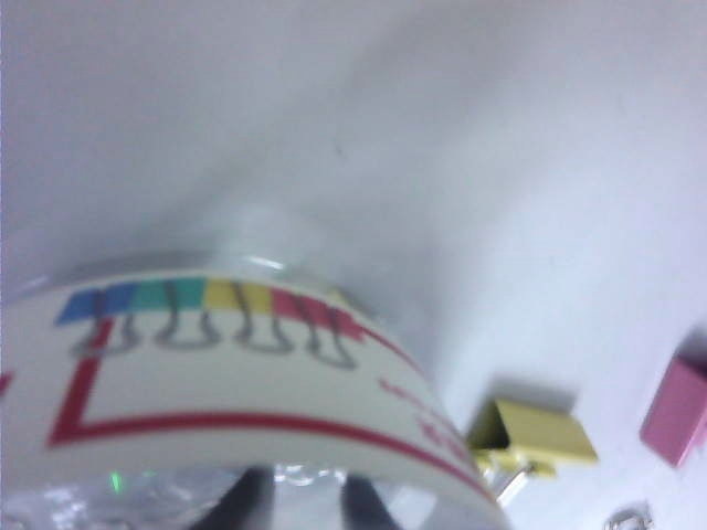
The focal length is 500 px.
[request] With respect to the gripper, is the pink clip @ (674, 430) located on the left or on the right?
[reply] right
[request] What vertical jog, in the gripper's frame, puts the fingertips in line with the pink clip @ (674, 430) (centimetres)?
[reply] 2.0 down
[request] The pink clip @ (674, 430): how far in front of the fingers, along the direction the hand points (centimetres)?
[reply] 2.6
